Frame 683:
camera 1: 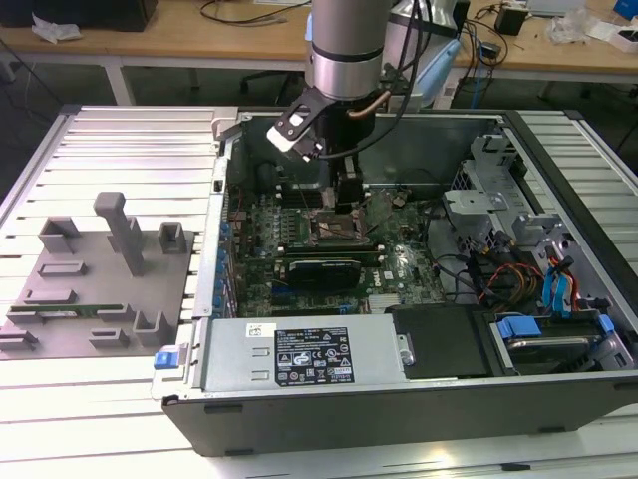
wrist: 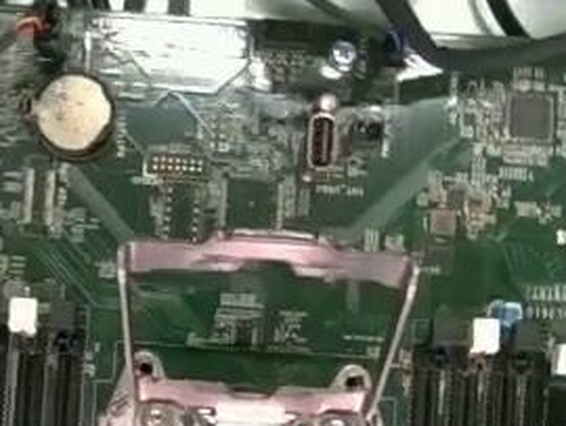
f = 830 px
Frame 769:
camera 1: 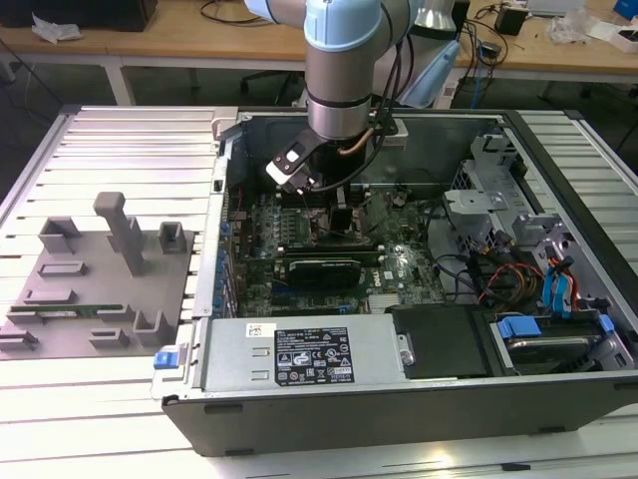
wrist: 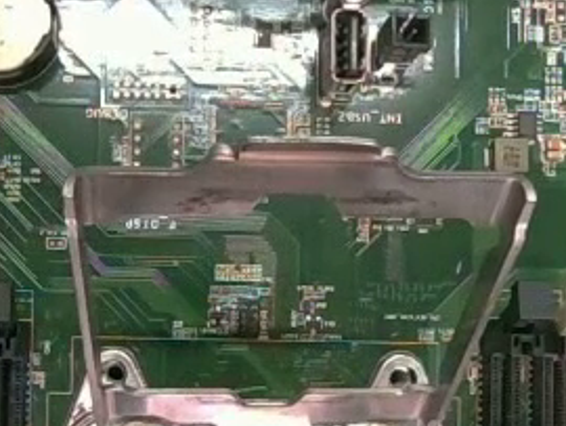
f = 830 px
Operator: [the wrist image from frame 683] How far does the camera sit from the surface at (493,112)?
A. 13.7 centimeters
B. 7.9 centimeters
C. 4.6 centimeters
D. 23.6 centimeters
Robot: D.
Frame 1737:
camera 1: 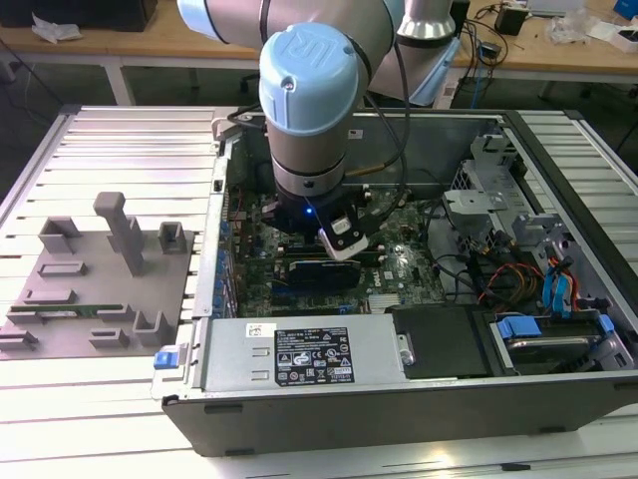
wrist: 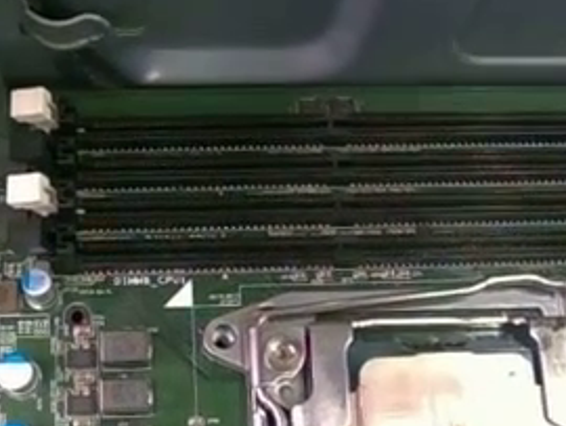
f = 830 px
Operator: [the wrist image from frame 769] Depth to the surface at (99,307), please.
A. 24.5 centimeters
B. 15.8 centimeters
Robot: B.
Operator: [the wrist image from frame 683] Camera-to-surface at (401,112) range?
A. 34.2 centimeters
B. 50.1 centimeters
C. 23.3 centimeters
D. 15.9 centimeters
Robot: C.
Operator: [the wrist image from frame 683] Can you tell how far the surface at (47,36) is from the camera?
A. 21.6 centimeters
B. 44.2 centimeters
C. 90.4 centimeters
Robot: A.
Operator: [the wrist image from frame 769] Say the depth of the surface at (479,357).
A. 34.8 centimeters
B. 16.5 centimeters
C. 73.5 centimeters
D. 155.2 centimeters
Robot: B.
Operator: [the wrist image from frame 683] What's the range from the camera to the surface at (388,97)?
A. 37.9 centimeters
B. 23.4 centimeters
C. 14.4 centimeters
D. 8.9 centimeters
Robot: B.
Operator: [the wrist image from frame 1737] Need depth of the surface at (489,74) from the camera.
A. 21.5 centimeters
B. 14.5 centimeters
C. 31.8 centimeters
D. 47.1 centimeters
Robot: A.
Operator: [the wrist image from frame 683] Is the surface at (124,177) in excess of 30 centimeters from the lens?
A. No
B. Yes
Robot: A.
